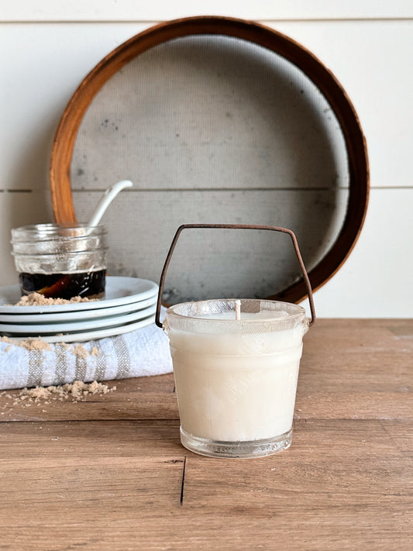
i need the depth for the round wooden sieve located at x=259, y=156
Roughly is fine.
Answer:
0.78 meters
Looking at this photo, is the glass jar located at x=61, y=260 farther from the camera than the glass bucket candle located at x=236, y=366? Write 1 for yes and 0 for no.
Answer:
1
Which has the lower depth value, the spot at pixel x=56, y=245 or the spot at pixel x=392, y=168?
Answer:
The spot at pixel x=56, y=245
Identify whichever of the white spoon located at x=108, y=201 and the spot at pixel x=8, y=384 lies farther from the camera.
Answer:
The white spoon located at x=108, y=201
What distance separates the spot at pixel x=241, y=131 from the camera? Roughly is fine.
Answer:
0.78 meters
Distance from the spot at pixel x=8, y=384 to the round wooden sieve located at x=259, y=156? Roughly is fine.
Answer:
0.31 meters
